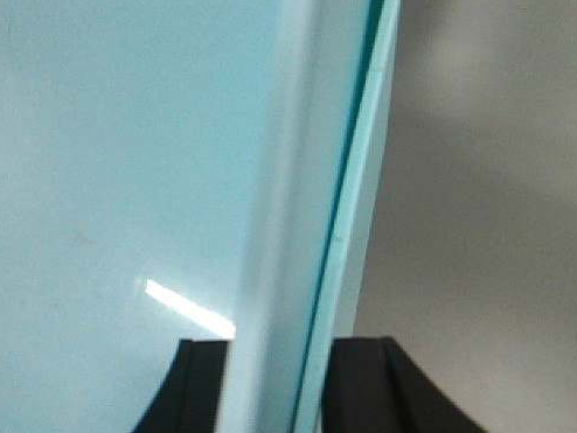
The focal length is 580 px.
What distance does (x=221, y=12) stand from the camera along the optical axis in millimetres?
205

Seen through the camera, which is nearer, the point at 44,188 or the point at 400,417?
the point at 400,417

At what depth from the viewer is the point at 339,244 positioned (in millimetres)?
119

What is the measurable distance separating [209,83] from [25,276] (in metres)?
0.10

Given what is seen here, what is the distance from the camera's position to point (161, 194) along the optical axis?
20.6 cm

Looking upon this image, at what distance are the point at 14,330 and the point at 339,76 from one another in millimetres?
164

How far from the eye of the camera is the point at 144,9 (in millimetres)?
205

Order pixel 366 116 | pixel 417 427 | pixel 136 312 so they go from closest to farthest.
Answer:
1. pixel 417 427
2. pixel 366 116
3. pixel 136 312

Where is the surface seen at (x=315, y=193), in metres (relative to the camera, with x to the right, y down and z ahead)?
(0.005, -0.005, 0.114)

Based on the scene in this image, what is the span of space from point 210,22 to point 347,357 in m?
0.14

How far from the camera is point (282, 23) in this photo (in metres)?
0.20

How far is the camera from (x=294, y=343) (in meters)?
0.10

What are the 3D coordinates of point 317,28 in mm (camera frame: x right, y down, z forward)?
(5, -31, 95)

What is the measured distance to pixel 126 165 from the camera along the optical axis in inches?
8.07

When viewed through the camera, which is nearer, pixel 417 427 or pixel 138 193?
pixel 417 427

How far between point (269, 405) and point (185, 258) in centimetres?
11.8

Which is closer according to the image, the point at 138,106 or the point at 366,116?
the point at 366,116

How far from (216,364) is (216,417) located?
12 millimetres

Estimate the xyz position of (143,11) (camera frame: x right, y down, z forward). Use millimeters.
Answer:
(-51, -73, 205)

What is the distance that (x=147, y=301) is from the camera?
0.20 m

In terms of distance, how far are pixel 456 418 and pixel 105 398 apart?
15.7 cm

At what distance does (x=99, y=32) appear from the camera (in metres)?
0.21

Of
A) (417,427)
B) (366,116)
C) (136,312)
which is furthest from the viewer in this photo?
(136,312)
